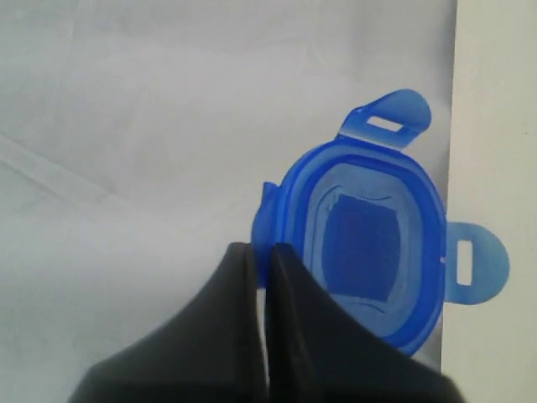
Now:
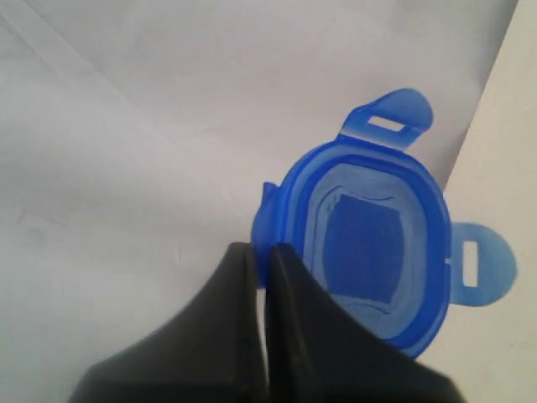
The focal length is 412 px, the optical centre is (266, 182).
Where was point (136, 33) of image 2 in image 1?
[137, 148]
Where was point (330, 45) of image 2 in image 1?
[304, 109]
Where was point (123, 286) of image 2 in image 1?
hidden
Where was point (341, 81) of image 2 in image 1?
[323, 136]
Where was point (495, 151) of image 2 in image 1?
[479, 158]
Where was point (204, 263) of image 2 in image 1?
hidden
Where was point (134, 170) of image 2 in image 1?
[164, 266]
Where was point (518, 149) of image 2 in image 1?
[498, 152]
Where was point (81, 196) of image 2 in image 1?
[123, 303]
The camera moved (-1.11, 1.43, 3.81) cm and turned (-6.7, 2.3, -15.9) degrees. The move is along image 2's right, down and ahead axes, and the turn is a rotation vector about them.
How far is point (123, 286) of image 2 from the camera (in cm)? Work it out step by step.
Same point in image 1: hidden, so can't triangulate
Depth ≈ 42.3 cm
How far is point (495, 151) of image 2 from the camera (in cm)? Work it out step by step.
Same point in image 1: (479, 158)
Lens distortion: small
Without the rotation = (479, 158) rotated by (6.7, -2.3, 15.9) degrees = (465, 167)
Shift in x = 465 − 495 = -30 px
Pixels from centre = 465 − 266 = 199 px
Depth = (focal length × move right − pixels from centre × move ahead) / shift = (412 × (-1.11) − 199 × 3.81) / (-30) = (-457.32 − 758.19) / (-30) = -1215.51 / (-30) = 40.5 cm
